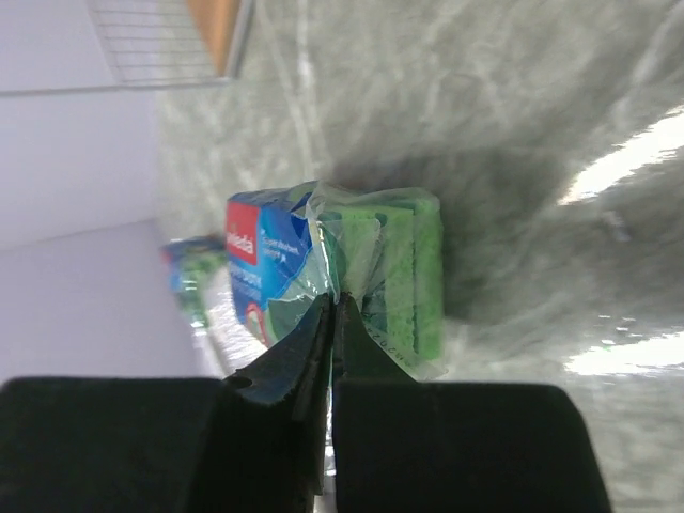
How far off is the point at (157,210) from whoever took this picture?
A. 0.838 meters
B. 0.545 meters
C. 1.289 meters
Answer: A.
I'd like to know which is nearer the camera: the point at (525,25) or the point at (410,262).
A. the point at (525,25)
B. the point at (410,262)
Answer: A.
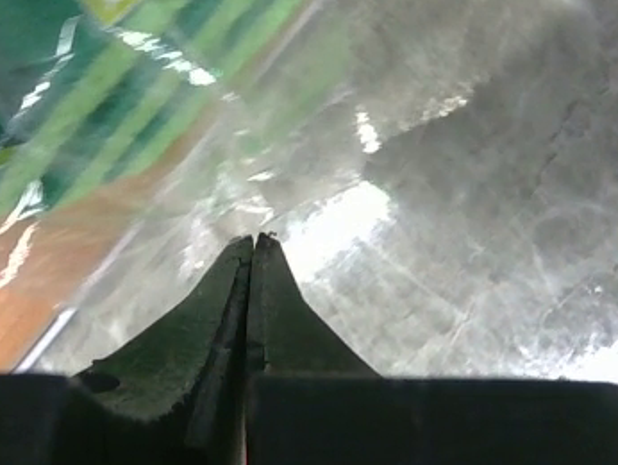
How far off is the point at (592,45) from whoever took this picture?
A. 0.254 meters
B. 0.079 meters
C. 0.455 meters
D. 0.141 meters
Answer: D.
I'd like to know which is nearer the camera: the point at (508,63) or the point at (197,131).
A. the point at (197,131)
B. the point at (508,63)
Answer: B.
